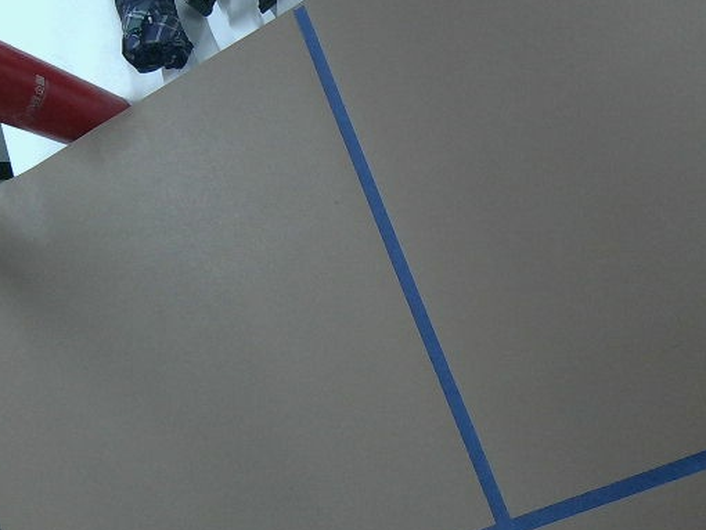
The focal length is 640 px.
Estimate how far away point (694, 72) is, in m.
0.40
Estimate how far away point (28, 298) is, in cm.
54.5
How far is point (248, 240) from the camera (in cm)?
48.5
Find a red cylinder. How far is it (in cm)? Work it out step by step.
Position in the image: (28, 94)
Opposite edges: (24, 129), (54, 67)
Span in the image = sqrt((54 - 24)**2 + (129 - 67)**2) = 69 px
Actual span ~ 6.0 cm
Depth = focal length * actual span / span in the image = 640 * 6.0 / 69 = 55.7 cm
